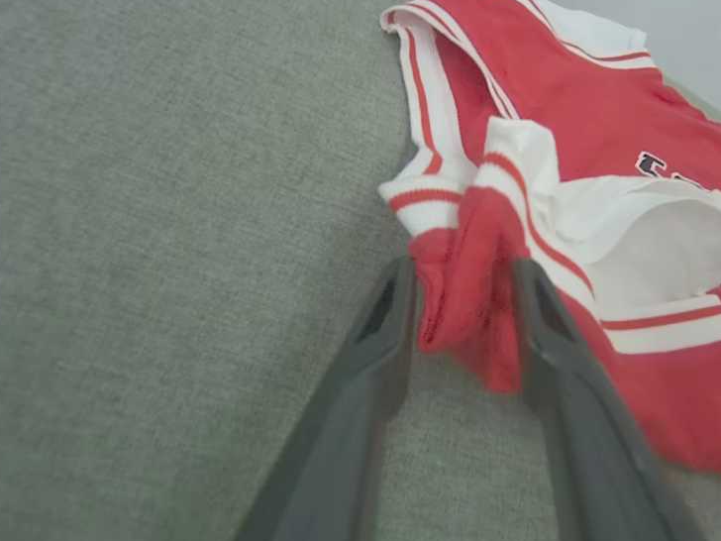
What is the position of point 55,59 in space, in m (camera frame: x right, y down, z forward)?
(-0.091, -0.064, 0.158)

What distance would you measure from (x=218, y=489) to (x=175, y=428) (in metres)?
0.018

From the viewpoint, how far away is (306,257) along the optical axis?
6.02 inches

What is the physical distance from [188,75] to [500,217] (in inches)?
4.58

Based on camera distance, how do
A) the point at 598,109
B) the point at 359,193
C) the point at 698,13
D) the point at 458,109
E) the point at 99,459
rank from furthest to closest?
the point at 698,13, the point at 598,109, the point at 458,109, the point at 359,193, the point at 99,459

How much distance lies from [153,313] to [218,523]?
2.15 inches

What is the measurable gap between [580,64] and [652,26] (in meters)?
0.409

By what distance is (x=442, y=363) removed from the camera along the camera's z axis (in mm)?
148

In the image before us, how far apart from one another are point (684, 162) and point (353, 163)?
0.716ft

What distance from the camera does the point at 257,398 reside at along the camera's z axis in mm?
134

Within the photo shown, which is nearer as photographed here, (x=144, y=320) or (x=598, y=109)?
(x=144, y=320)

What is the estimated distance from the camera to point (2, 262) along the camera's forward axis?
129 millimetres

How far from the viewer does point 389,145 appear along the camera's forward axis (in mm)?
185

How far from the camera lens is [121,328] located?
0.431ft

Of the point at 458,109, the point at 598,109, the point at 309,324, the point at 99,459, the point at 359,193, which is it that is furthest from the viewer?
the point at 598,109

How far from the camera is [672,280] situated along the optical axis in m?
0.156

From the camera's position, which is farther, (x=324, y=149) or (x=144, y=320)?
(x=324, y=149)

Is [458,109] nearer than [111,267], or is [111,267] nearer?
[111,267]

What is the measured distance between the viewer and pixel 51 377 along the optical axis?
124mm

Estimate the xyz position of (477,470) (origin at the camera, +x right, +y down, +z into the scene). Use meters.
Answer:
(0.035, 0.059, 0.140)

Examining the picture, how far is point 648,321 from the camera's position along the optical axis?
15.7 cm

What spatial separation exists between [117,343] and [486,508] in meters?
0.109

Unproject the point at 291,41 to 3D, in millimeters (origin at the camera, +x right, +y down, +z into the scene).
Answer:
(-27, -91, 196)
